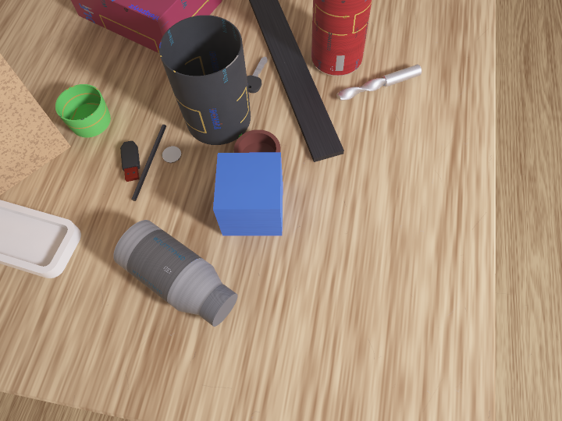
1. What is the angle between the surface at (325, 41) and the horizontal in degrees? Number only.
90
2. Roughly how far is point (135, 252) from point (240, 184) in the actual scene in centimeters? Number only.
10
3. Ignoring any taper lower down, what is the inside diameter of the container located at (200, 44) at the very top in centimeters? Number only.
7
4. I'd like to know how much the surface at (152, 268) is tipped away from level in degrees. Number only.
27
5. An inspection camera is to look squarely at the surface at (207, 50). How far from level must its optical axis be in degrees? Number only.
1
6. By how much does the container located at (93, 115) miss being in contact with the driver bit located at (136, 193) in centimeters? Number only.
5
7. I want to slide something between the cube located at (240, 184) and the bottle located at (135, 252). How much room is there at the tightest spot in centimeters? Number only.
3
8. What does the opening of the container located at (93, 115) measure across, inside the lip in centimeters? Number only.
4
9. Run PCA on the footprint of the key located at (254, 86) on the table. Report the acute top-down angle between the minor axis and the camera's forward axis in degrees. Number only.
69
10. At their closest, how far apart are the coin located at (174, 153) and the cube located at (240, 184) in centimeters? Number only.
5
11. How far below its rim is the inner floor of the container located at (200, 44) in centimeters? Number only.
9
